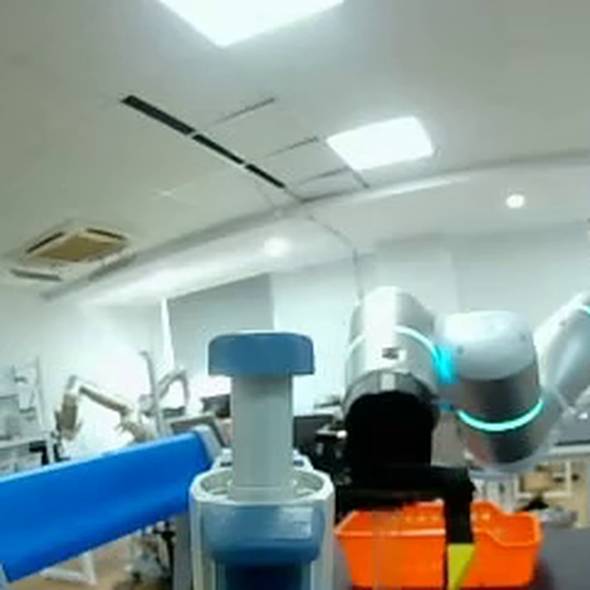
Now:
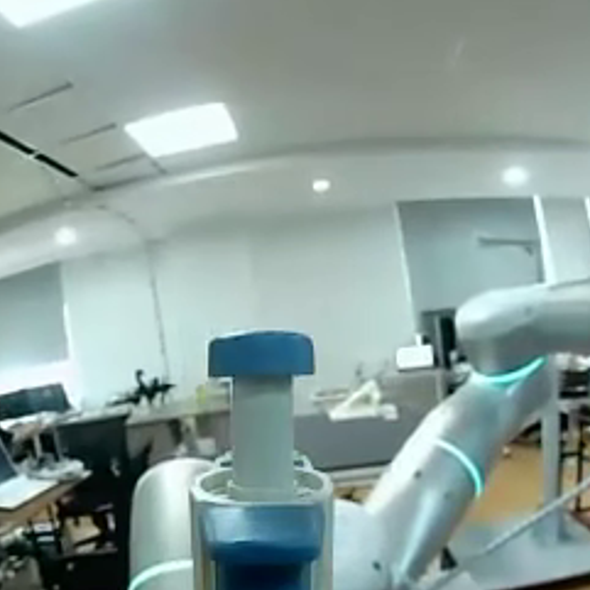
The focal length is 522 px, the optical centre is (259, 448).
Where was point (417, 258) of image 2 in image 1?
out of view
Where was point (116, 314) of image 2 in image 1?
[324, 324]
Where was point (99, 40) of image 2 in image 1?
[295, 58]
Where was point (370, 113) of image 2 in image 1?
[551, 125]
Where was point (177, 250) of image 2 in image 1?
[384, 264]
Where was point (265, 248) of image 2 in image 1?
[467, 264]
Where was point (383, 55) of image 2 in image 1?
[550, 65]
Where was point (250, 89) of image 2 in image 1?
[438, 103]
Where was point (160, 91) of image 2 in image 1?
[356, 106]
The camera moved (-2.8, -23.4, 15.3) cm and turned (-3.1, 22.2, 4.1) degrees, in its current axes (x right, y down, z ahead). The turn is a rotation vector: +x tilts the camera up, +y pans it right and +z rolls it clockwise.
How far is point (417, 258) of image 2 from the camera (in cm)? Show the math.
Same point in image 1: out of view, so can't triangulate
Depth ≈ 503.1 cm
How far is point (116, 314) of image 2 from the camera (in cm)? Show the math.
Same point in image 1: (324, 324)
Lens distortion: too large to triangulate
Depth ≈ 530.5 cm
